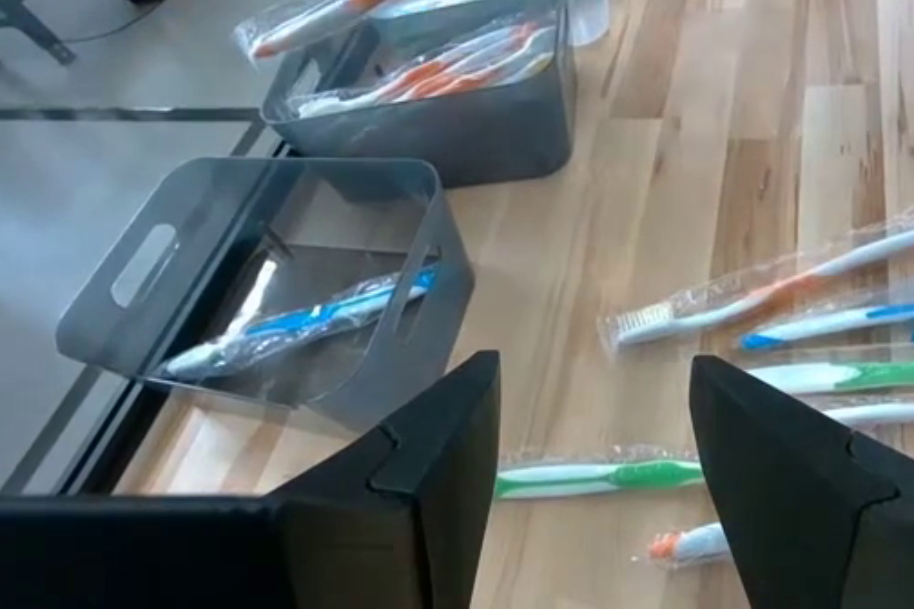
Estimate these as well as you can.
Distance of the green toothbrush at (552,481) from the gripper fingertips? 0.182 m
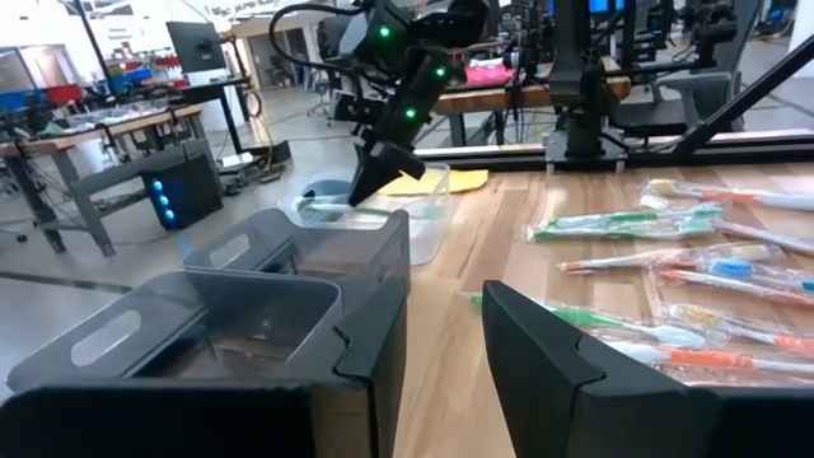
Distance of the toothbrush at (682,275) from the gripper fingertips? 0.381 m
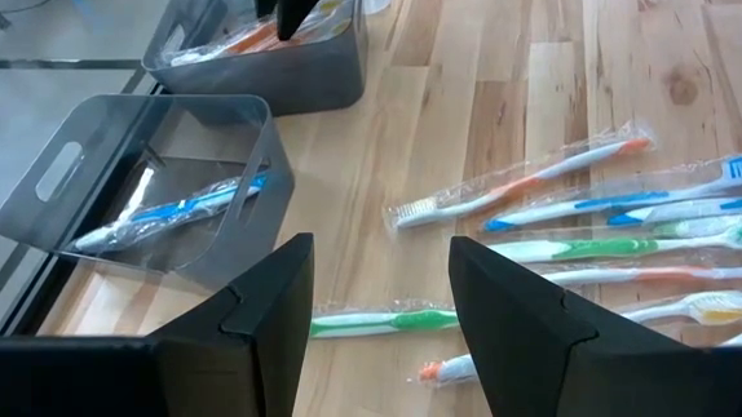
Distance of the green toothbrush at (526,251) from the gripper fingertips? 0.199 m
